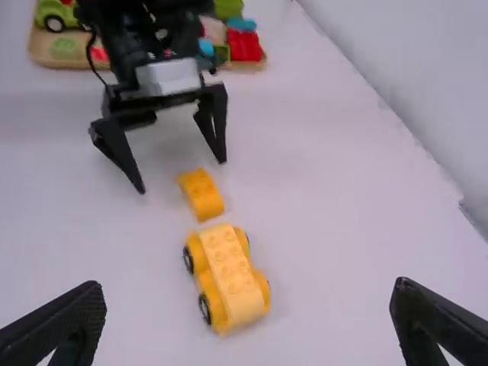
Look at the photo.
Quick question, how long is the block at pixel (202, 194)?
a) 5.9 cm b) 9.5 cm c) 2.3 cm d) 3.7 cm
a)
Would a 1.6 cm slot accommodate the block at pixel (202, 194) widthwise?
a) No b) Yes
a)
